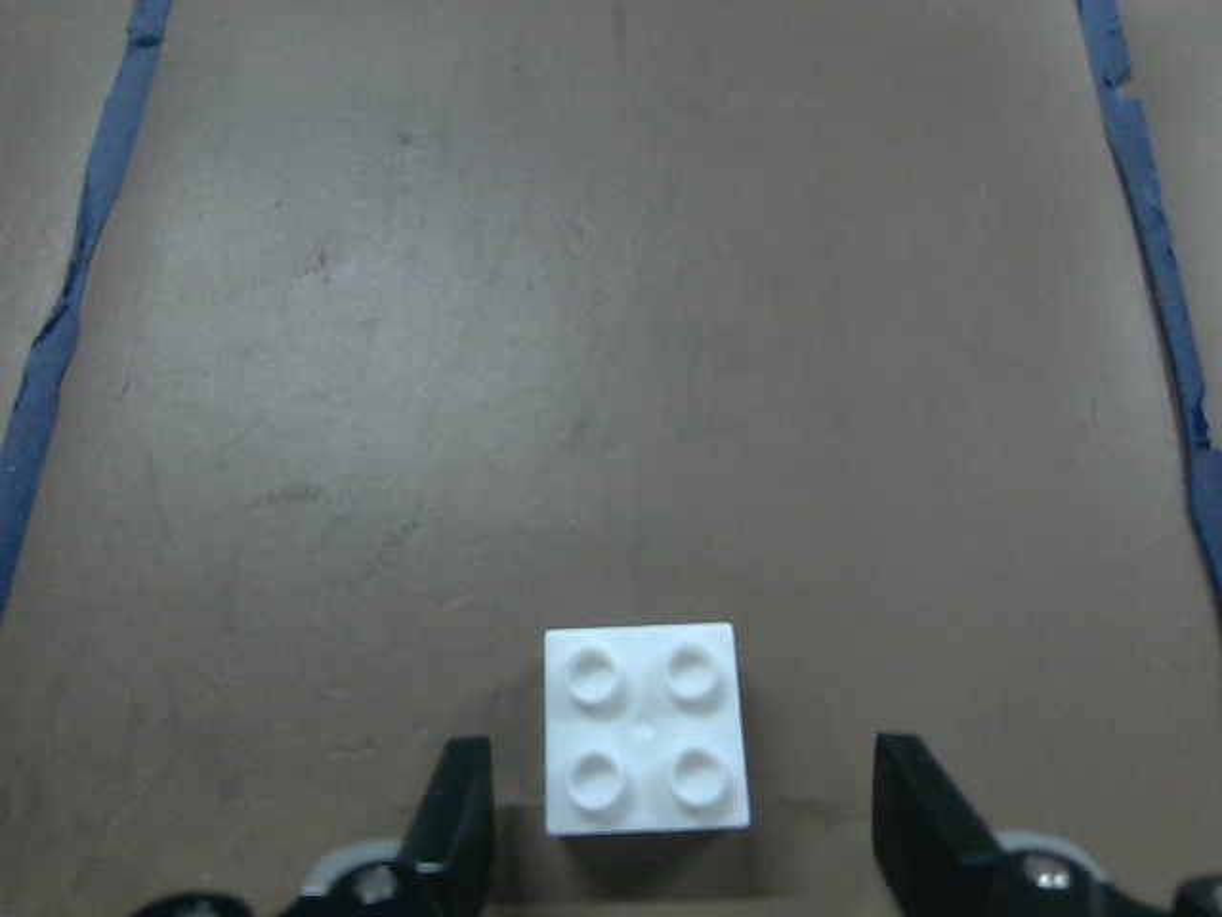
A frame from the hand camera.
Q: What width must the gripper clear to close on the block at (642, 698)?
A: 3.1 centimetres
